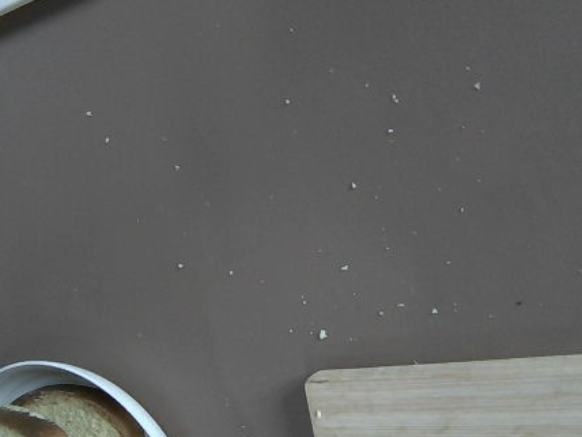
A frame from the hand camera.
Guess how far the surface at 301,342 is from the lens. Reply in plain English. Around 324 mm.
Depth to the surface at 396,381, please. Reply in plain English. Maybe 287 mm.
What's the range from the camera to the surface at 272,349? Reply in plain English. Estimated at 331 mm.
